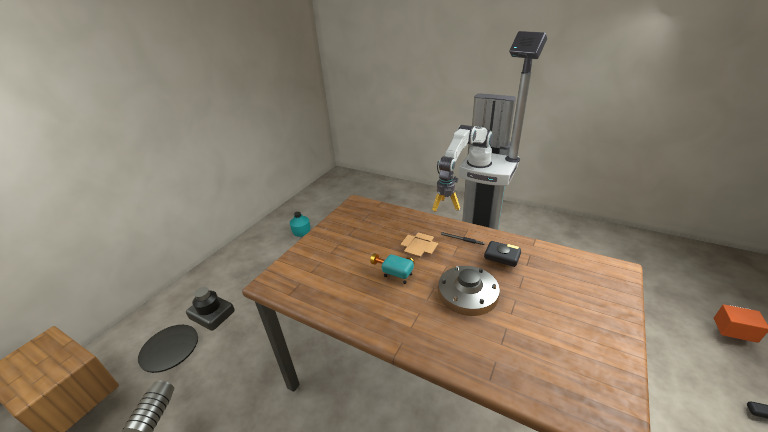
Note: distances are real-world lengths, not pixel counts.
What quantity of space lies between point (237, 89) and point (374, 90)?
1349mm

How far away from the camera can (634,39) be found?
250.0cm

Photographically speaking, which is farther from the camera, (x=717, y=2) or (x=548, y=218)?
(x=548, y=218)

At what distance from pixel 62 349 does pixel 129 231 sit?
86.1cm

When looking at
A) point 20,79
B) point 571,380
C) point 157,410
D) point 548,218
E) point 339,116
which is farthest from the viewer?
point 339,116

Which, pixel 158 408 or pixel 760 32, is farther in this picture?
pixel 760 32

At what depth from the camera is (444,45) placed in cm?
313.7

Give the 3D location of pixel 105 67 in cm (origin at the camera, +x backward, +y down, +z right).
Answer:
(-217.0, -90.0, -168.8)

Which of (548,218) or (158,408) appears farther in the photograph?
(548,218)

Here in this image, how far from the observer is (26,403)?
165.8 cm

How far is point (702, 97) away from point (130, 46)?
12.551 ft

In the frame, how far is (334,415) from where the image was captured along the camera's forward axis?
1.95 metres

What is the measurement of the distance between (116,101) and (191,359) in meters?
1.71

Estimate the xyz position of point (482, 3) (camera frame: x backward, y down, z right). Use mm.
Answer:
(-2832, -1682, 779)

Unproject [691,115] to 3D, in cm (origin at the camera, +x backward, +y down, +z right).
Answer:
(-256.4, -72.0, 220.3)

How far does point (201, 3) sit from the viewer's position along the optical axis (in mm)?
2586

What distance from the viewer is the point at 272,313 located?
1.73m

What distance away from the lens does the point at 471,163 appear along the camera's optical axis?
219.4cm

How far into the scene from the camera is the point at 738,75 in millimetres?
2341

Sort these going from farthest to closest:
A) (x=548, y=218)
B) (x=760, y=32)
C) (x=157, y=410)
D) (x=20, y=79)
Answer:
1. (x=548, y=218)
2. (x=760, y=32)
3. (x=20, y=79)
4. (x=157, y=410)

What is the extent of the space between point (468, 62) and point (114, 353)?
3452 millimetres

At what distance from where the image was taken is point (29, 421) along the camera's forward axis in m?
1.67

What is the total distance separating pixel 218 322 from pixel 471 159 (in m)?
1.68
